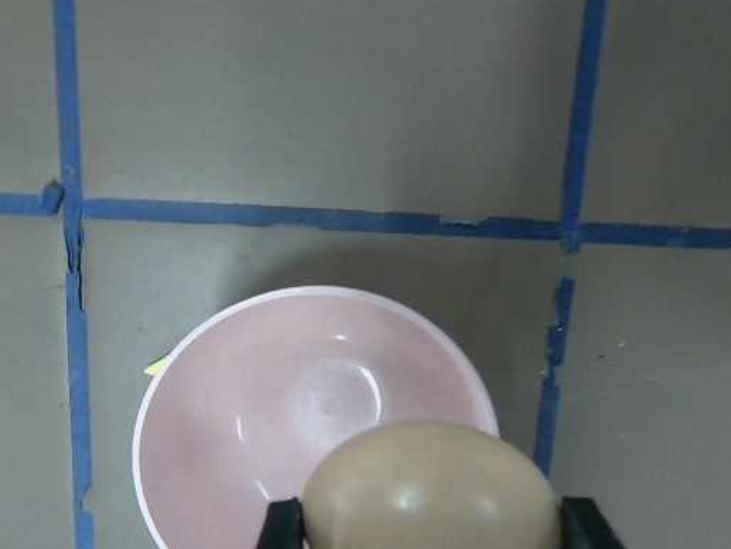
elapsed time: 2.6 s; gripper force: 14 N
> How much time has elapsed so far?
2.6 s
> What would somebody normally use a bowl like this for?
Holding food
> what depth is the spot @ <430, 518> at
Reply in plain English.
The estimated depth of the spot @ <430, 518> from the camera is 13.4 cm.
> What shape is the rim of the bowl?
The rim of the bowl is round.
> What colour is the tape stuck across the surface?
Blue
